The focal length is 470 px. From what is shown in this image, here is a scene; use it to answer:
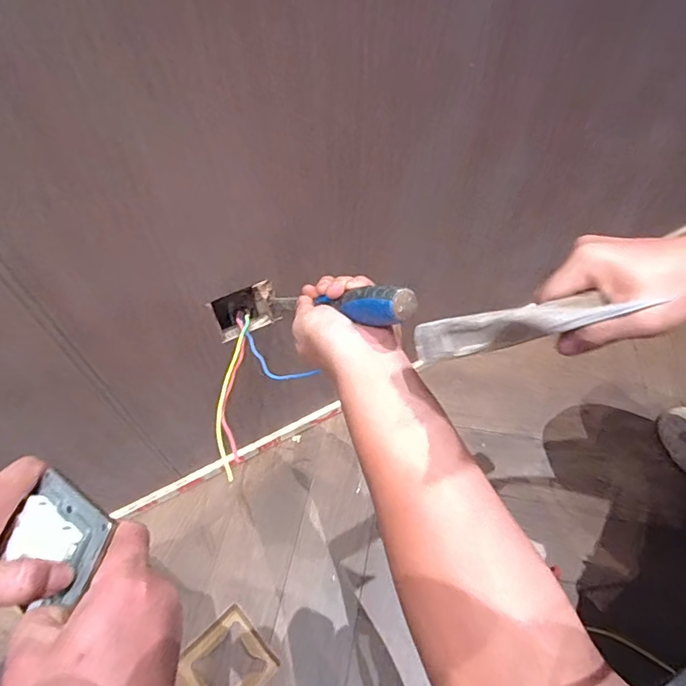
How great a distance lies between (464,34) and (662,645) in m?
0.748

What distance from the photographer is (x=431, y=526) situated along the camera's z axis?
30.2 centimetres

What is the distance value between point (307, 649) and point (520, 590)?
0.436 metres

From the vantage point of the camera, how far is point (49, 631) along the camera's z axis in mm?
270

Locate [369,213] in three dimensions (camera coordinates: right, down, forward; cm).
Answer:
(3.1, -15.1, 54.0)

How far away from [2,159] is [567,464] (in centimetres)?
78.4

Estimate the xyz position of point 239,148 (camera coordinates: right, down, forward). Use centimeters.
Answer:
(-8.7, -16.5, 39.8)

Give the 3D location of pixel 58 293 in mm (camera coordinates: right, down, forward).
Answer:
(-244, -44, 416)

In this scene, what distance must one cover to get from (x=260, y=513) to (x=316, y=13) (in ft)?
2.082

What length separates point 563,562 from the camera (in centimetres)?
64.9

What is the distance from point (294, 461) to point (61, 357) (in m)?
0.398

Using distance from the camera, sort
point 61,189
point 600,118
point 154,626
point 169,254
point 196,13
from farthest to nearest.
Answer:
point 600,118 → point 169,254 → point 61,189 → point 196,13 → point 154,626

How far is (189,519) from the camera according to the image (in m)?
0.708

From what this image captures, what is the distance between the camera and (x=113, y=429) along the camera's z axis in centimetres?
57.4

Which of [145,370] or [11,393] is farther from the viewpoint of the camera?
[145,370]

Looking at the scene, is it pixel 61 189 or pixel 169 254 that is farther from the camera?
pixel 169 254

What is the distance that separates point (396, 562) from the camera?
311 mm

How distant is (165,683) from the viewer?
0.279 m

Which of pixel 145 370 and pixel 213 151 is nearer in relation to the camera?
pixel 213 151

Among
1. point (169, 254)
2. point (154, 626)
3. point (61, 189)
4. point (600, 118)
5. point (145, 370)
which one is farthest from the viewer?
point (600, 118)

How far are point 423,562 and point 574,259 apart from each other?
240 mm

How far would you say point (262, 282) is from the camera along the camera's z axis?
1.711ft

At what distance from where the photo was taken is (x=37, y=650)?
259mm
